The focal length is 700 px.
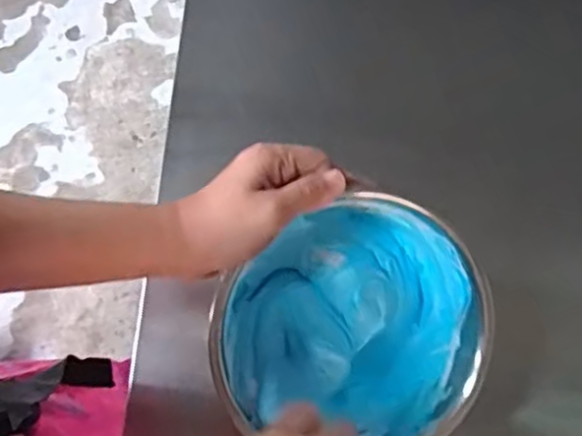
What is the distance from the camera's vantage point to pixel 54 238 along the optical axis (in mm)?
375

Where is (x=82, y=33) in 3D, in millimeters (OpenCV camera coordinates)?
(-414, -365, 1368)

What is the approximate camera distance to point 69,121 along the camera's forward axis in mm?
1339

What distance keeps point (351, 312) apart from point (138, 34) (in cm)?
107.9

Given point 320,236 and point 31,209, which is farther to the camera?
point 320,236

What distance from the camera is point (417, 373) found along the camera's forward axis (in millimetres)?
473

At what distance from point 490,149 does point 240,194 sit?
1496mm

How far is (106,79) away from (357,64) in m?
0.64

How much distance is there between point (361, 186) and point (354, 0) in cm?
129.7

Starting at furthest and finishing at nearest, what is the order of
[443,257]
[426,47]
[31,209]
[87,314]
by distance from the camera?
[426,47] → [87,314] → [443,257] → [31,209]

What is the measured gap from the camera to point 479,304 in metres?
0.44

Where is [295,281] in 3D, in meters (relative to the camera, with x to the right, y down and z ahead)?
(0.003, 0.041, 0.455)

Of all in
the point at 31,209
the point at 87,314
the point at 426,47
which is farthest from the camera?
the point at 426,47

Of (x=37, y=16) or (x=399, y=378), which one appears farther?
(x=37, y=16)

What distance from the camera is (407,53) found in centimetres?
164.4

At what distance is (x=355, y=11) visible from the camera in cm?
162.1

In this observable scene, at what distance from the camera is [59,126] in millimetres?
1337

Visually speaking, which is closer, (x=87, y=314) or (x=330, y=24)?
(x=87, y=314)

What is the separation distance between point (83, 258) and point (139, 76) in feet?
3.38

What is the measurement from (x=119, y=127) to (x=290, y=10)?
1.807ft

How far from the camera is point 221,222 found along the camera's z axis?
0.38 m

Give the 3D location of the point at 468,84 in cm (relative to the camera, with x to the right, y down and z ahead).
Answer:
(42.7, -32.2, 166.0)

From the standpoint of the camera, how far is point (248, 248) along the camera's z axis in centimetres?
38.6
